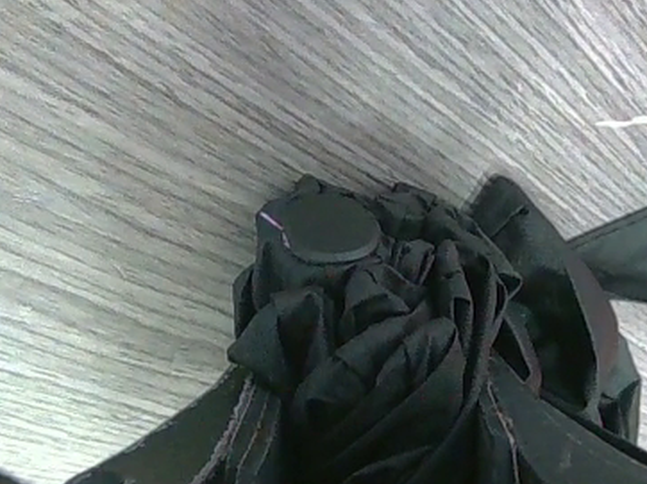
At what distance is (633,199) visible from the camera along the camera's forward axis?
0.536ft

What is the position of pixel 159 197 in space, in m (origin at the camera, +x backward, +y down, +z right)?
(-0.128, -0.008, -0.029)

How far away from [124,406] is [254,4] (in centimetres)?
8.6

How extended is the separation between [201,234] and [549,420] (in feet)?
0.241

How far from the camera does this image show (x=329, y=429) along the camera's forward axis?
94 mm

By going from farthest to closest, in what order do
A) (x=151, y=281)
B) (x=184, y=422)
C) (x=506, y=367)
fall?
(x=151, y=281) > (x=506, y=367) > (x=184, y=422)

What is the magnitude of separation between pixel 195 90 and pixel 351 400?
57mm

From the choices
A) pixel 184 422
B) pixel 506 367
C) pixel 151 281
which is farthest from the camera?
pixel 151 281

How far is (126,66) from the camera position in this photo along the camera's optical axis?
115 mm

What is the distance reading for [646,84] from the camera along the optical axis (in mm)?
147

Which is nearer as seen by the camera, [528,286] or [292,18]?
[292,18]

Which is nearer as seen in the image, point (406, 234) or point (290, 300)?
point (290, 300)

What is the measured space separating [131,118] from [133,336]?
45 mm

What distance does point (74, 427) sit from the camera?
148 mm

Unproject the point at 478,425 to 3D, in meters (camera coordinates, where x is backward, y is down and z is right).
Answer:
(-0.095, 0.026, 0.022)

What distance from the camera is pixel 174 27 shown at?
0.114 meters

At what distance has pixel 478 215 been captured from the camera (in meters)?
0.149

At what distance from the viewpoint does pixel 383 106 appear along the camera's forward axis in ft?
0.432

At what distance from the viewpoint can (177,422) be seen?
0.310ft

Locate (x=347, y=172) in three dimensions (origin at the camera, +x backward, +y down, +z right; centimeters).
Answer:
(-13.7, -1.3, 0.5)

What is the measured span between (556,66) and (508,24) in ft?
0.051

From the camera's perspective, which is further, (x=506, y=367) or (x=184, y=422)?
(x=506, y=367)
